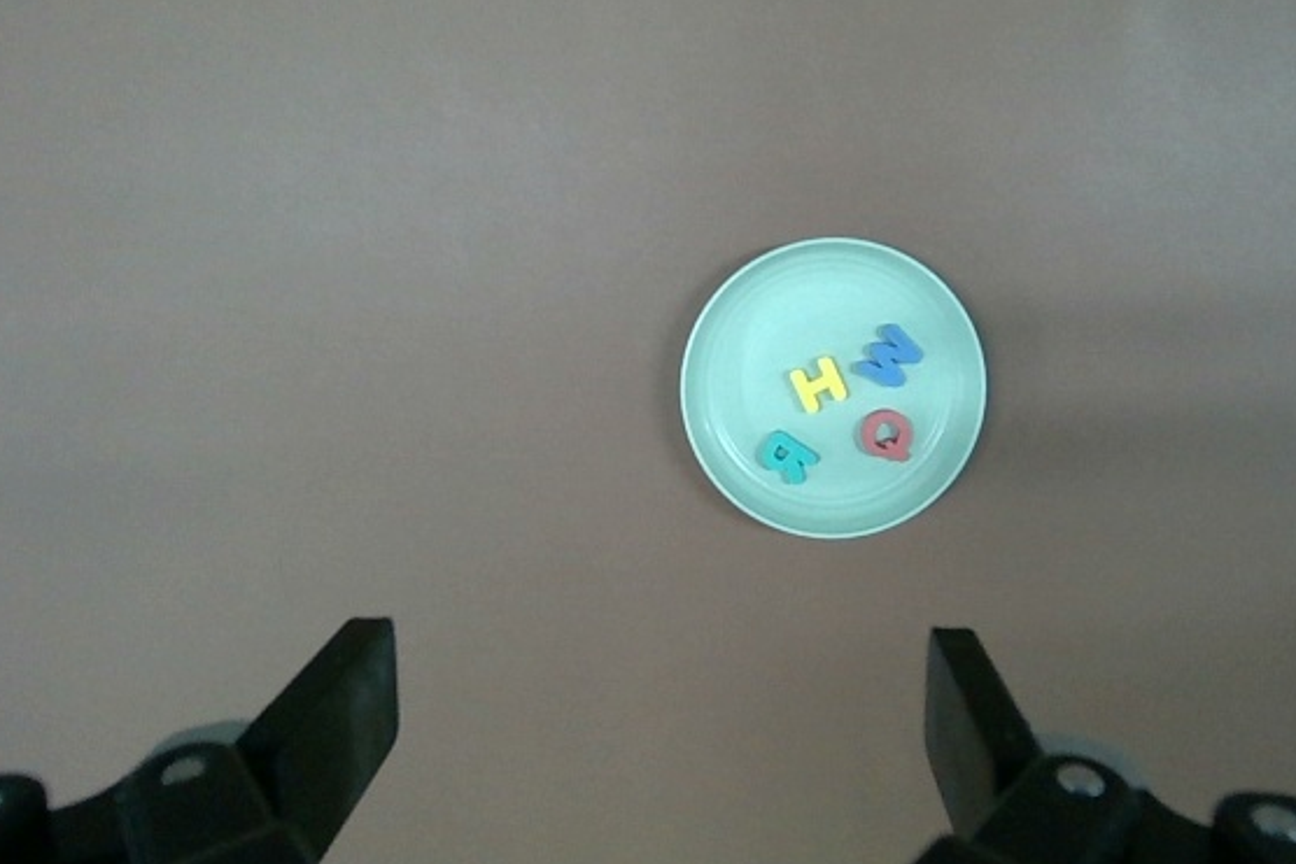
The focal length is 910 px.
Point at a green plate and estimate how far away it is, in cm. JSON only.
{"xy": [814, 299], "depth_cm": 60.6}
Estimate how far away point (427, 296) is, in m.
0.613
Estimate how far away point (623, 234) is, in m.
0.607
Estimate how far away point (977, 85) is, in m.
0.596
